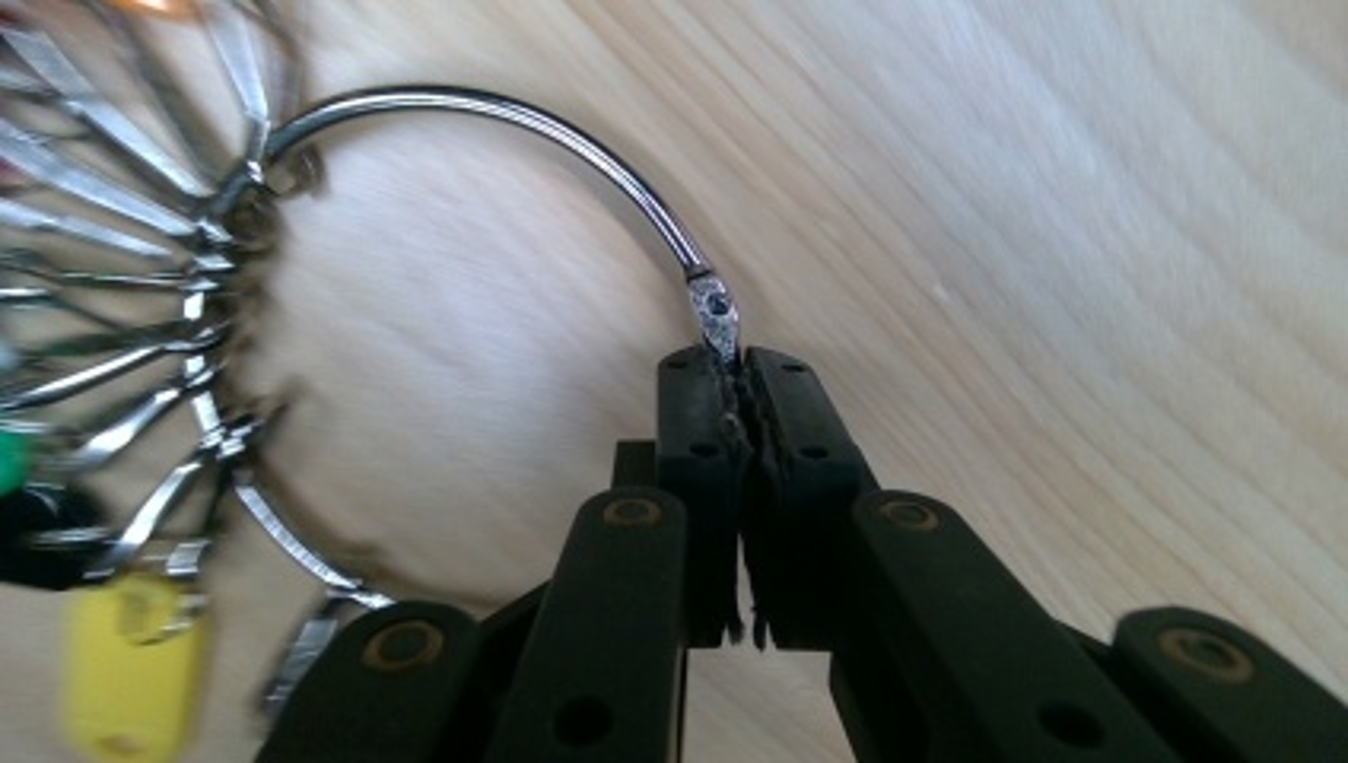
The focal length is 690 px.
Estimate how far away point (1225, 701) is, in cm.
5.1
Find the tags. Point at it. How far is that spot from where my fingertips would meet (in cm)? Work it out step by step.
Where the fingertips would meet: pixel (727, 421), depth ≈ 11.2 cm
Tags: pixel (128, 669), depth ≈ 13.0 cm
Ahead = object depth - fingertip depth = 13.0 - 11.2 = 1.8 cm
Right of the fingertips ≈ -11.2 cm
Down from the fingertips ≈ 4.8 cm
Total distance = √(ahead² + right² + down²) = √(1.8² + (-11.2)² + 4.8²) = 12.3 cm
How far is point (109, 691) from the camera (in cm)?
13.2
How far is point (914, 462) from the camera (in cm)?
11.6
